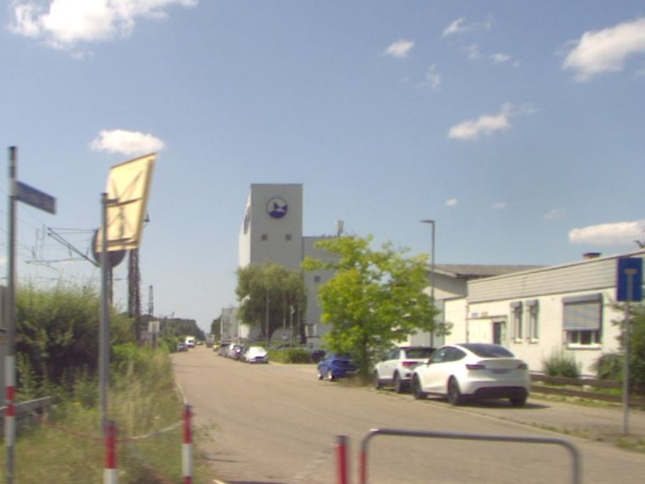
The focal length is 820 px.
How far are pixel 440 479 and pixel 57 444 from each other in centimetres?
443

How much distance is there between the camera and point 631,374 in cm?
2129

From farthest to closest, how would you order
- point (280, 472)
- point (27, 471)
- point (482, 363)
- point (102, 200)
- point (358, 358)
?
point (358, 358), point (482, 363), point (280, 472), point (102, 200), point (27, 471)

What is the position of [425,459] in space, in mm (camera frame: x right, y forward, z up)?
(1389, 11358, -2849)

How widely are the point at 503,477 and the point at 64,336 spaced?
27.2 feet

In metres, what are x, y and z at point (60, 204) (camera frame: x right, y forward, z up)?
(-2.35, 7.15, 0.35)

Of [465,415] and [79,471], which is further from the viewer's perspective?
[465,415]

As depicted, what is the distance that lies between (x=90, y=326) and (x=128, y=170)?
22.7 ft

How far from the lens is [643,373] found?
2067 centimetres

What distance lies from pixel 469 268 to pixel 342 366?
13914mm

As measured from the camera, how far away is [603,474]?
10.7 meters

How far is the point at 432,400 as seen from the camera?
83.1ft

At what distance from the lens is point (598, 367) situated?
27.1 meters

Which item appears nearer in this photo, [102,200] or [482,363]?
[102,200]

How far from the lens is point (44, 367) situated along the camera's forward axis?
14.5m

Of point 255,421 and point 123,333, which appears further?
point 123,333

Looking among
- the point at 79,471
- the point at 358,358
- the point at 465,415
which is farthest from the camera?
the point at 358,358

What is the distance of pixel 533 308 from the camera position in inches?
1495

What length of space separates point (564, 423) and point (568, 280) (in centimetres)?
1762

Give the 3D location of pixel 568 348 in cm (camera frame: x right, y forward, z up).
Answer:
(954, 3459, -414)

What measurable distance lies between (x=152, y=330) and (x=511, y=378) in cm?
3955

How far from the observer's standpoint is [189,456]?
9271 millimetres

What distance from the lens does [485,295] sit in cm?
4269
